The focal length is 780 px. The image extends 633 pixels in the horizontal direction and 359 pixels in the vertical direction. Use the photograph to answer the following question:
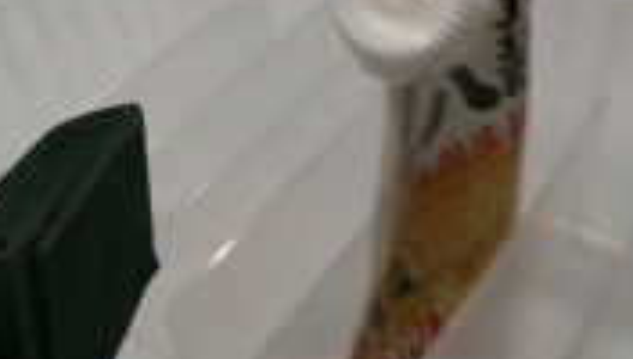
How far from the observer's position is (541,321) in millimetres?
240

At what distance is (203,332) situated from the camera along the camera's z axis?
19.8 centimetres

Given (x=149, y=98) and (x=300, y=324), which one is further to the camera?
(x=149, y=98)

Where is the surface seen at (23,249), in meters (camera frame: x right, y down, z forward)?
(-0.025, 0.006, 0.068)

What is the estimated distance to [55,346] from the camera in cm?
7.2

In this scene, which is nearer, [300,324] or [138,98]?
[300,324]

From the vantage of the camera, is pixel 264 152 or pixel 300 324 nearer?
pixel 300 324

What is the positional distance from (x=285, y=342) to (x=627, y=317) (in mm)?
118

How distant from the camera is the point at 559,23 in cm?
22.0

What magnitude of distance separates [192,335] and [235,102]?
82 mm

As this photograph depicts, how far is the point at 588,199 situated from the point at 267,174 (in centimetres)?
10.0

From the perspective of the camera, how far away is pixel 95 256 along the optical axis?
0.081 metres

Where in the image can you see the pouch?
(458, 181)

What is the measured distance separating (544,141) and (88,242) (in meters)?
0.186

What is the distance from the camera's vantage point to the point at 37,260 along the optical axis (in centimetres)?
6.8

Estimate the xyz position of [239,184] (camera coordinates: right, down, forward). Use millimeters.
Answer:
(-24, 1, 251)

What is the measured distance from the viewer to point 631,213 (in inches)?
9.37

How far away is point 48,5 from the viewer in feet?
0.830
